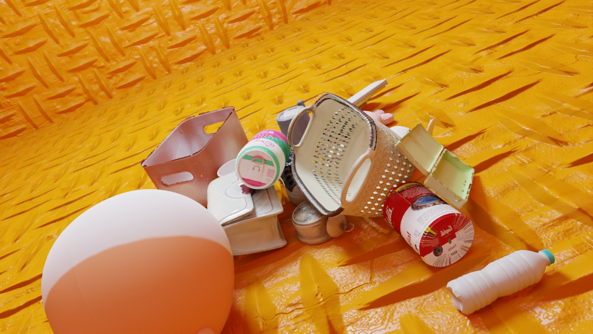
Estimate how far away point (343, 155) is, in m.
0.690
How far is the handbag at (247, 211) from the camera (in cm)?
83.4
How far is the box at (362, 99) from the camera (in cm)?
111.2
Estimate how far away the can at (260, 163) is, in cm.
84.0
